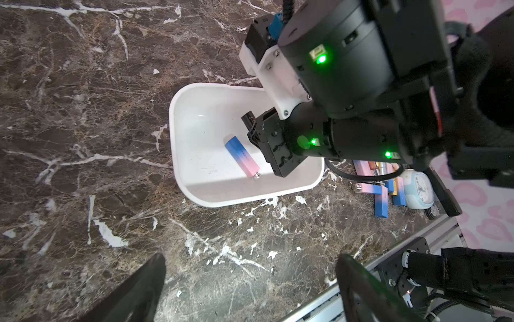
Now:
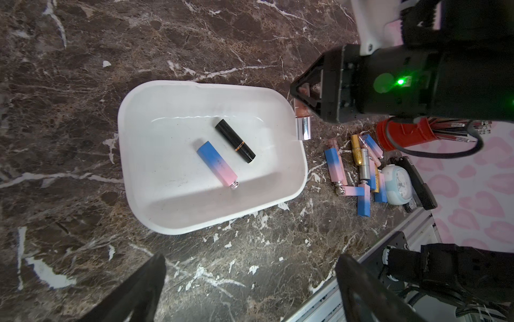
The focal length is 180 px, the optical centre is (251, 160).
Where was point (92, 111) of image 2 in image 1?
[144, 108]
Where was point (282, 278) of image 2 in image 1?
[299, 266]
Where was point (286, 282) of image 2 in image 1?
[303, 271]
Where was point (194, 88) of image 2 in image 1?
[227, 90]
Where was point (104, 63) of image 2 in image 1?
[154, 71]
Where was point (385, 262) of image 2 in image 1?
[405, 265]
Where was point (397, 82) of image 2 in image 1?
moved
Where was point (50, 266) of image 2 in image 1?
[110, 228]
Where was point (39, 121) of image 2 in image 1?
[107, 115]
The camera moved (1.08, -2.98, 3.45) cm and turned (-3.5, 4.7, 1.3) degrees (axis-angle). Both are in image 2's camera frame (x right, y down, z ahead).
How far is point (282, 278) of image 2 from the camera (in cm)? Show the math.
Same point in image 1: (299, 266)
Lens distortion: small, but non-square pixels can throw off triangulation
Depth ≈ 30.4 cm
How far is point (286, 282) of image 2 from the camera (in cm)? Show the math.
Same point in image 1: (303, 271)
Lens distortion: small, but non-square pixels can throw off triangulation
Depth ≈ 30.5 cm
